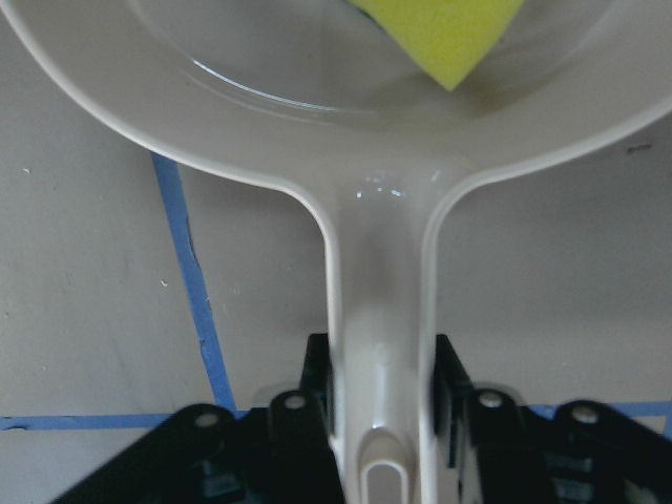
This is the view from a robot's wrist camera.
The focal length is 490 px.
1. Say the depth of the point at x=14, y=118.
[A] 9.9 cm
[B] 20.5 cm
[B] 20.5 cm
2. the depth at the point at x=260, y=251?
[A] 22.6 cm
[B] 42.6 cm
[A] 22.6 cm
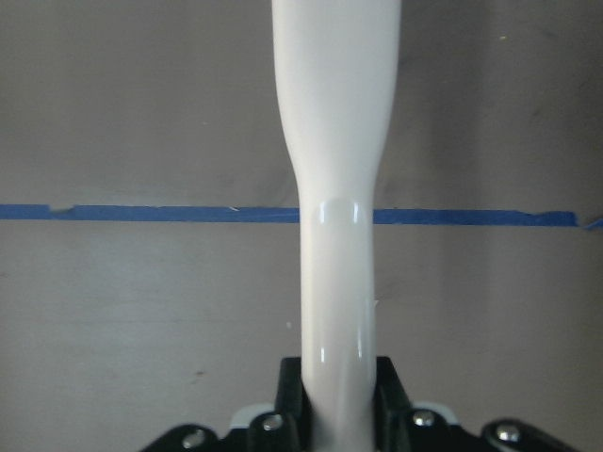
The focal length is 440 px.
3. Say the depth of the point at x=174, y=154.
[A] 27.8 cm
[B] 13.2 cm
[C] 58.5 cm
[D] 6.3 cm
[A] 27.8 cm
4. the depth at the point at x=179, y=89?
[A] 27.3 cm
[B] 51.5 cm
[A] 27.3 cm
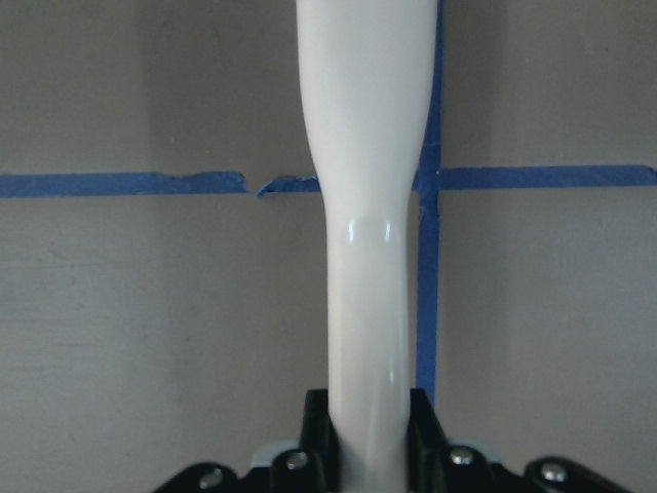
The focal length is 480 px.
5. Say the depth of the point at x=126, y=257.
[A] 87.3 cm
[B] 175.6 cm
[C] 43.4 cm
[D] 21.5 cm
[D] 21.5 cm
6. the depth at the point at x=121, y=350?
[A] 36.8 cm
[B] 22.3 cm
[B] 22.3 cm
